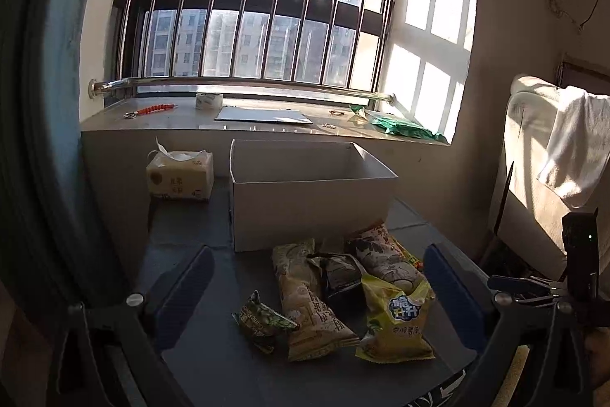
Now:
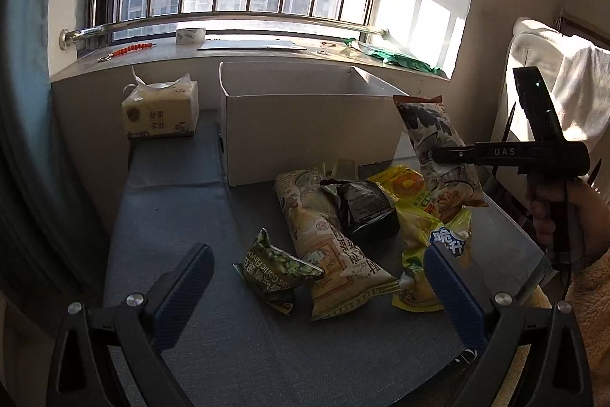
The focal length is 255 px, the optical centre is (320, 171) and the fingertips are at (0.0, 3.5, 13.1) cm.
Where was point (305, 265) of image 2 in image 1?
[284, 319]
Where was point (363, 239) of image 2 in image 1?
[337, 302]
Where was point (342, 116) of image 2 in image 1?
[334, 197]
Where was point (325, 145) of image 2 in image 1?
[319, 220]
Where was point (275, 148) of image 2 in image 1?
[274, 224]
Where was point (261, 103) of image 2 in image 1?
[262, 189]
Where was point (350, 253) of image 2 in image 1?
[321, 314]
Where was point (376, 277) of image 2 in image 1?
[340, 333]
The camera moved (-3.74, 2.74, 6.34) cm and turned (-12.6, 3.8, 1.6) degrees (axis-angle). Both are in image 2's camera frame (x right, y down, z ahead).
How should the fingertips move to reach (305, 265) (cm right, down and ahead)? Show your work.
Match in image 1: (284, 319)
Lens distortion: too large to triangulate
Depth ≈ 19.3 cm
Right of the camera ≈ -1.2 cm
Down from the camera ≈ 7.5 cm
From the fingertips = (right, down, depth) − fingertips = (-1.2, 7.5, 19.3) − (0.0, 3.5, 13.1) = (-1.2, 4.0, 6.2) cm
Between the fingers? no
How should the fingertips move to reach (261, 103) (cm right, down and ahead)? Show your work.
Match in image 1: (262, 189)
Lens distortion: too large to triangulate
Depth ≈ 27.0 cm
Right of the camera ≈ -6.6 cm
Down from the camera ≈ -7.5 cm
From the fingertips = (right, down, depth) − fingertips = (-6.6, -7.5, 27.0) − (0.0, 3.5, 13.1) = (-6.6, -11.0, 13.9) cm
Between the fingers? no
